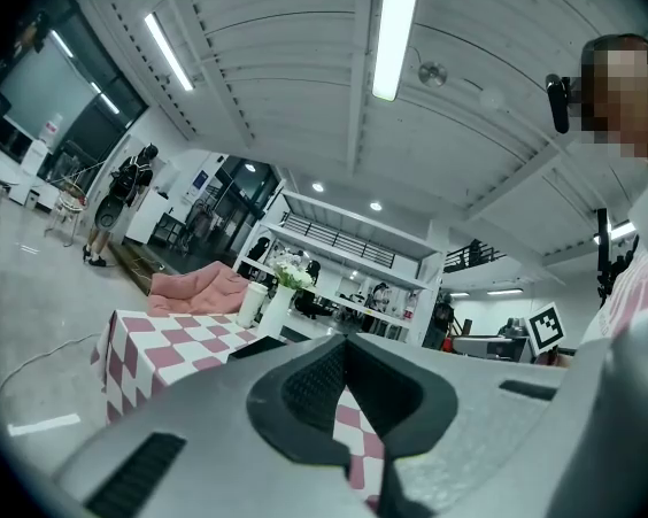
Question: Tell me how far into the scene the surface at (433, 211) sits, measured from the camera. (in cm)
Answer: About 229.7 centimeters

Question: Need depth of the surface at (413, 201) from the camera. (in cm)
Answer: About 235.5 centimeters

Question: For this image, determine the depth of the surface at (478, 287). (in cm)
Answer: About 429.6 centimeters

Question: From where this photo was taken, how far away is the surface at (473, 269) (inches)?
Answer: About 163.1 inches

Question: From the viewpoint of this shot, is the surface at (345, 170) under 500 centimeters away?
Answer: Yes

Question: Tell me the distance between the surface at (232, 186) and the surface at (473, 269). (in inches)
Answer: About 320.5 inches

